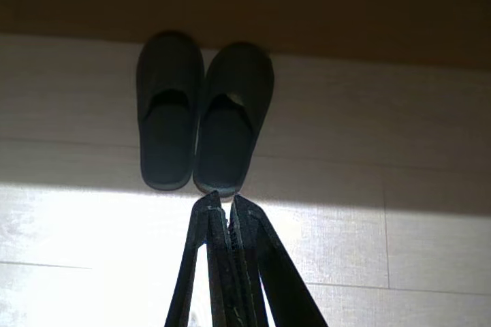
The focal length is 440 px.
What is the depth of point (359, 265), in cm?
65.5
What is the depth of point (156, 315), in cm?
62.7
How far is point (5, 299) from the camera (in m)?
0.629
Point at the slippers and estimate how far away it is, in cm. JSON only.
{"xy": [207, 109], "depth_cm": 67.9}
